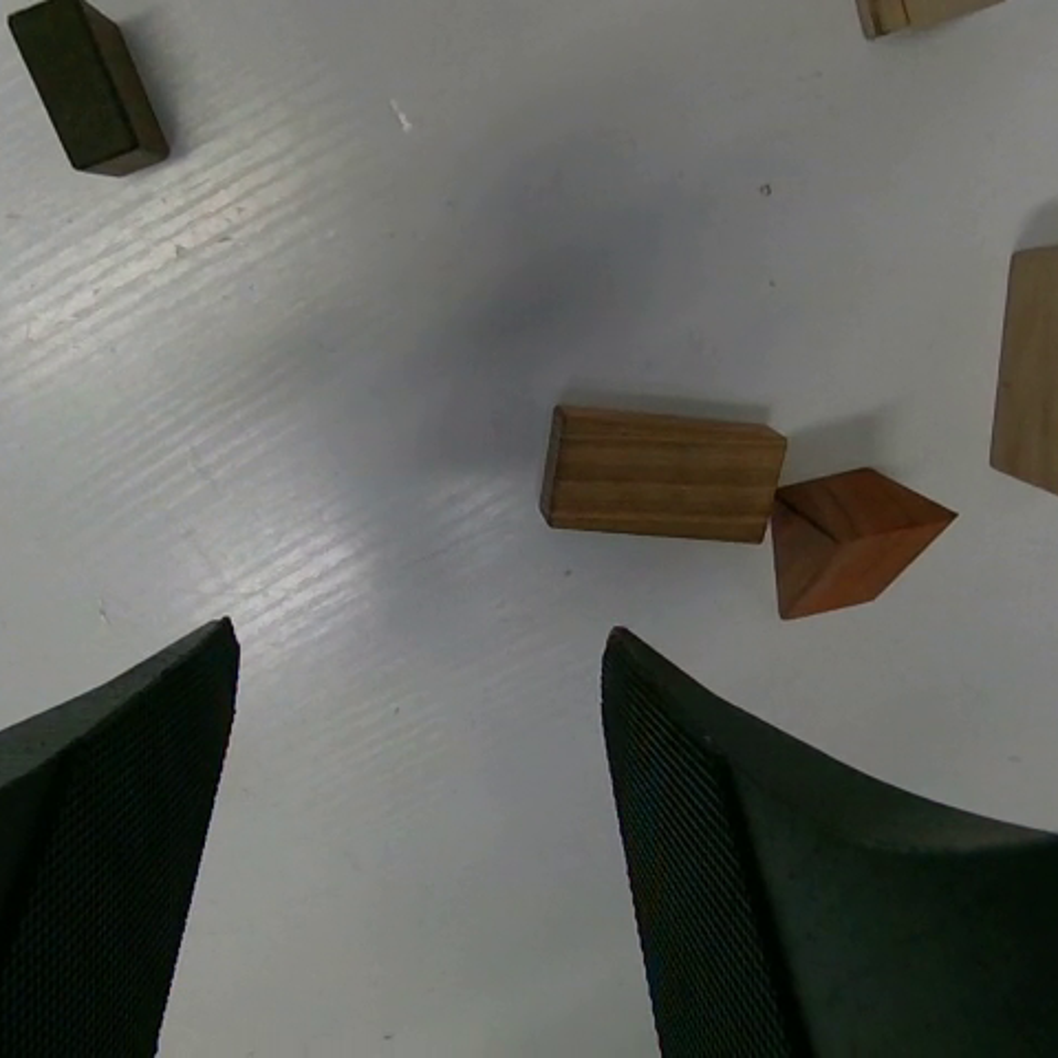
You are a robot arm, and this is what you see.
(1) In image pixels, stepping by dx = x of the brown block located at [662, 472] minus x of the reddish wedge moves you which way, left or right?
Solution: Left.
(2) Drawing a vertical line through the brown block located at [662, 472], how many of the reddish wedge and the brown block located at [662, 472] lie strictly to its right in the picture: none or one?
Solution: One.
